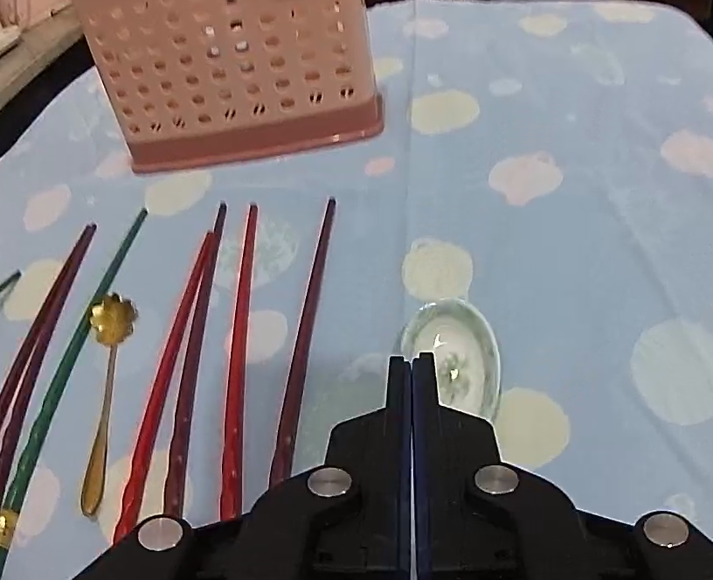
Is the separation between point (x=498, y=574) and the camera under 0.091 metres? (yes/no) yes
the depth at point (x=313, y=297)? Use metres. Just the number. 0.258
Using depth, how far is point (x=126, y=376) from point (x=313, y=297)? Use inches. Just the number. 4.0
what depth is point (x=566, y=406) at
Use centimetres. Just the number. 19.5
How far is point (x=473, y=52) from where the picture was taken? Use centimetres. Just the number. 40.4
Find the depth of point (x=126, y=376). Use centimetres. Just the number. 24.9
